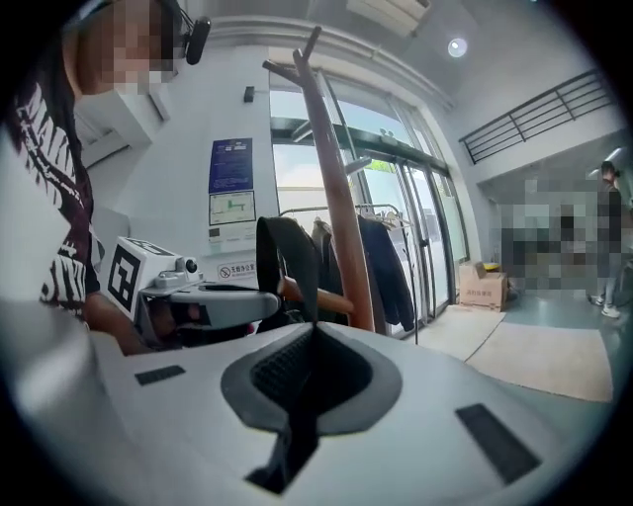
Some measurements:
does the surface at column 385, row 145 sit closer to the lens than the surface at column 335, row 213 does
no

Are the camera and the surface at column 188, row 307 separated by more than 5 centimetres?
yes

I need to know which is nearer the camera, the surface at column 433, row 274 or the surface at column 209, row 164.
the surface at column 209, row 164

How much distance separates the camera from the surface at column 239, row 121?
89.6 centimetres

